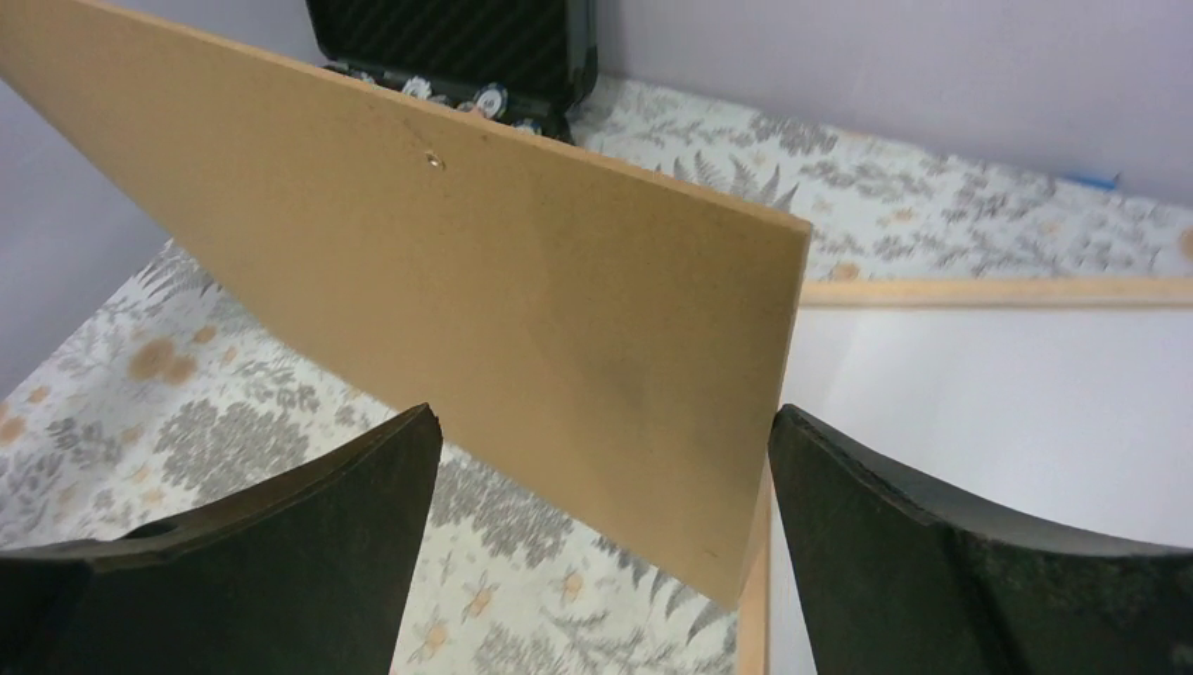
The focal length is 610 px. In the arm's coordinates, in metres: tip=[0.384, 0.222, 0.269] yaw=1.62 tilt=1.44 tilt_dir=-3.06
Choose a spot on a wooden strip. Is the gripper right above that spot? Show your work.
Wooden strip: pixel (1095, 291)
Where the gripper would land: (699, 598)
Gap right in the image: about 0.276 m
Gap up in the image: about 0.177 m
Image right, in the arm's axes = (cos(yaw), sin(yaw)) = (cos(1.62), sin(1.62)) = (-0.049, 0.999)
Image up, in the arm's axes = (-sin(yaw), cos(yaw)) = (-0.999, -0.049)
Move = gap right * image right + gap up * image up = 0.276 * (-0.049, 0.999) + 0.177 * (-0.999, -0.049) = (-0.190, 0.267) m
Goal = tip + move = (0.384, 0.222) + (-0.190, 0.267) = (0.194, 0.489) m
Distance to move = sqrt((-0.190)^2 + 0.267^2) = 0.328 m
Lined up (within 0.02 m)? 0.328 >= 0.02, so no
